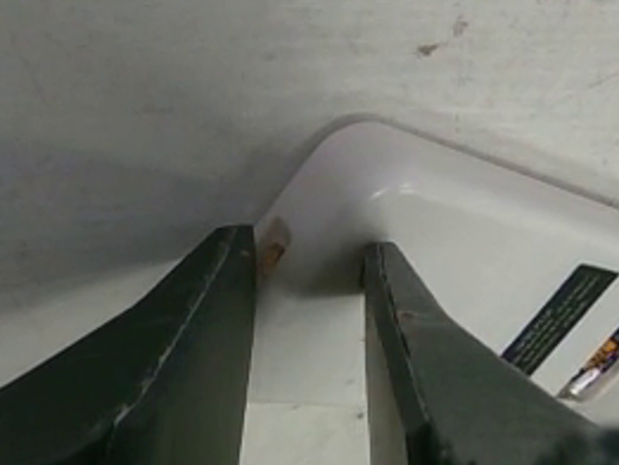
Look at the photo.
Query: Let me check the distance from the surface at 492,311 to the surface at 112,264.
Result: Approximately 7.6 centimetres
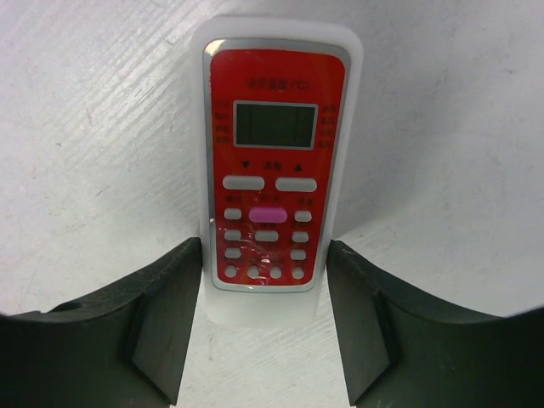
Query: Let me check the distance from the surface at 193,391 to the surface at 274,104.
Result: Approximately 19.6 centimetres
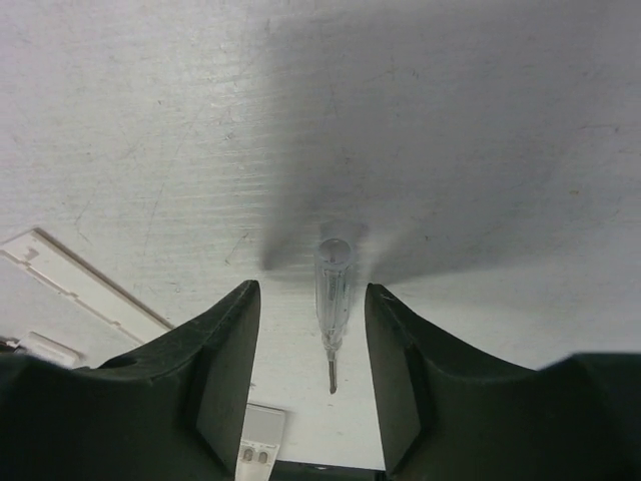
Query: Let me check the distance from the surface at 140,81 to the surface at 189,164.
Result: Approximately 2.7 centimetres
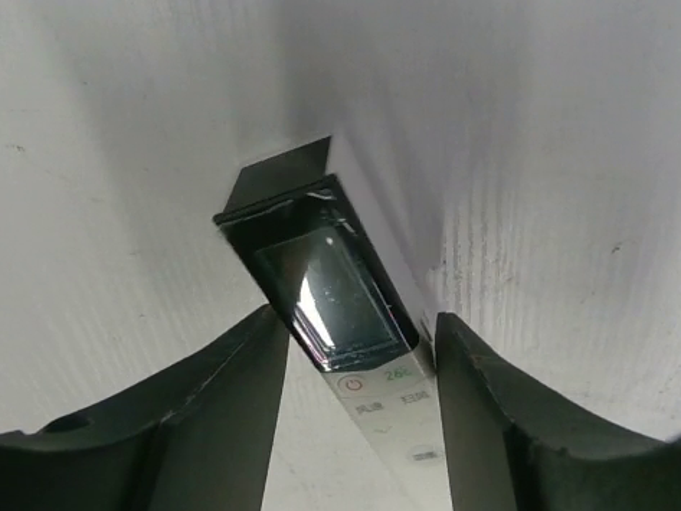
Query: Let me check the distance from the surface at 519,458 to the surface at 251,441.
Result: Approximately 7.5 centimetres
